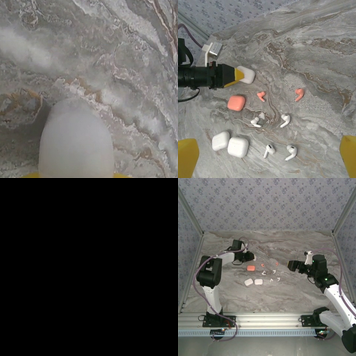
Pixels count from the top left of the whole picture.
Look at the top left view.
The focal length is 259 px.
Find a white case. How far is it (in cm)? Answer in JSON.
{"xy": [75, 176], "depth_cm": 6.4}
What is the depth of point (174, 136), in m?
0.17
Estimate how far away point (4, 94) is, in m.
0.11
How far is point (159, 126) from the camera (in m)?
0.16
